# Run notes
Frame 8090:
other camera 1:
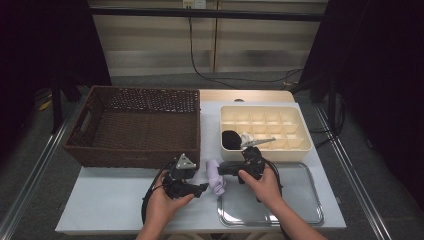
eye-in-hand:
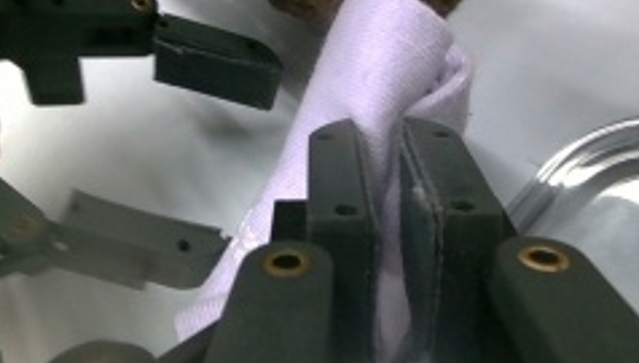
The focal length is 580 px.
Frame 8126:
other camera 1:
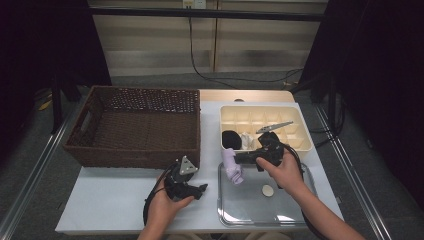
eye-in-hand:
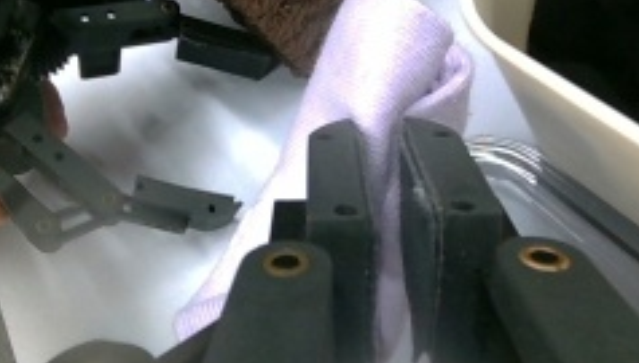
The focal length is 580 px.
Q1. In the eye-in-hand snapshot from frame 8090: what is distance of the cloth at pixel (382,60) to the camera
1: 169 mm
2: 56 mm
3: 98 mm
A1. 3

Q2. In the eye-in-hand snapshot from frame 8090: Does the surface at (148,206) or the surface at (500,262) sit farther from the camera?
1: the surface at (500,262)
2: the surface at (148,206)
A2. 2

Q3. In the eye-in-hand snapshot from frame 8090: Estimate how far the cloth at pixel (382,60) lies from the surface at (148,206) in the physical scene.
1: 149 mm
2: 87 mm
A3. 1

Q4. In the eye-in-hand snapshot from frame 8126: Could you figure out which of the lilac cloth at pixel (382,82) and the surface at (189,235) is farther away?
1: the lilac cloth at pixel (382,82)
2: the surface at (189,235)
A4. 2

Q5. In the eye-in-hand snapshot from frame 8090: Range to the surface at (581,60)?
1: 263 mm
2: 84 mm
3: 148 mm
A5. 3

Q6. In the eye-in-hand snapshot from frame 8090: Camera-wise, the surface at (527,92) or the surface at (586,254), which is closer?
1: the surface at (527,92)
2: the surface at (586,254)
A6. 2

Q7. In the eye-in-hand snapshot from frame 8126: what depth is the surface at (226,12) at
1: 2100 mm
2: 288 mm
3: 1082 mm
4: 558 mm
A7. 2

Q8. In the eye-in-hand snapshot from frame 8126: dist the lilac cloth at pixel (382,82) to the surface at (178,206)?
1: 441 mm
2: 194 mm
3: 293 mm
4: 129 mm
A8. 4

